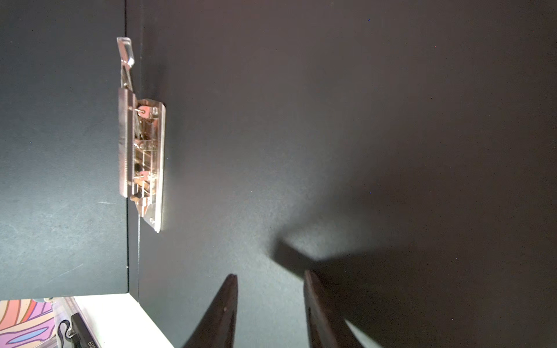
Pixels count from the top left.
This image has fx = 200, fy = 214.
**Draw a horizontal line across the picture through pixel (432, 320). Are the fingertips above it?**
Yes.

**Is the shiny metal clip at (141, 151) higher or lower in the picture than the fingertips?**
The shiny metal clip at (141, 151) is higher in the picture.

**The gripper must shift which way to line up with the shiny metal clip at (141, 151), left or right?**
Left.

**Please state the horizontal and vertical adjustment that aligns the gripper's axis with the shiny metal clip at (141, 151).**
The gripper should go 91 mm left and 37 mm up.

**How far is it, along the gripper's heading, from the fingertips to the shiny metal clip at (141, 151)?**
Roughly 73 mm ahead of the tips.

